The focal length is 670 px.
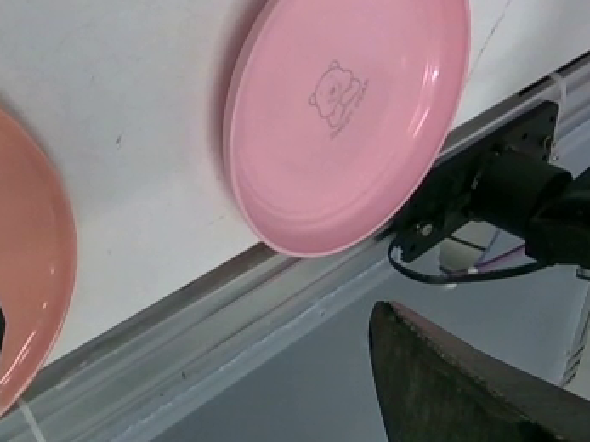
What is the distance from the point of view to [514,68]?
562 mm

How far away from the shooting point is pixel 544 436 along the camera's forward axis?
0.078 meters

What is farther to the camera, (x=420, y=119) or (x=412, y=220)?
(x=412, y=220)

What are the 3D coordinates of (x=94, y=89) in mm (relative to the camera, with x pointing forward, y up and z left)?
(305, 62, 94)

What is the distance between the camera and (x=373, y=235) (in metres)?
0.516

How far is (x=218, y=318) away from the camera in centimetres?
43.4

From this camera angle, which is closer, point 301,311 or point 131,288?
point 131,288

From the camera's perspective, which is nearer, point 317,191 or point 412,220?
point 317,191

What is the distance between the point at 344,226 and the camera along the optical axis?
0.459 meters

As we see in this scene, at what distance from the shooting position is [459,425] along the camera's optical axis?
0.100m

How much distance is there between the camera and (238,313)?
1.465ft

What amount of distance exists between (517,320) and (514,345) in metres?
0.048

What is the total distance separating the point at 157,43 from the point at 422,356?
246 mm

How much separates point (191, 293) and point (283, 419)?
7.12 inches

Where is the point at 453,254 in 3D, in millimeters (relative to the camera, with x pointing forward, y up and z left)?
(617, -30, -139)

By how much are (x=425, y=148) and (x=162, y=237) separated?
0.204m

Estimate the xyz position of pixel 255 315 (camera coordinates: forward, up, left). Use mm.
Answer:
(460, -65, 28)

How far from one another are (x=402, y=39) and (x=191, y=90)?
157 millimetres

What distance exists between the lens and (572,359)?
1.028 metres

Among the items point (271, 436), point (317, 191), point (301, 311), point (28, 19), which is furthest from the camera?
point (271, 436)

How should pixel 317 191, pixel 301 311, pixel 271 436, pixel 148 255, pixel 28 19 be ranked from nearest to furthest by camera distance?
pixel 28 19
pixel 148 255
pixel 317 191
pixel 301 311
pixel 271 436

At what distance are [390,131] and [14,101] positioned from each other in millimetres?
264

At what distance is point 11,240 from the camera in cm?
29.9
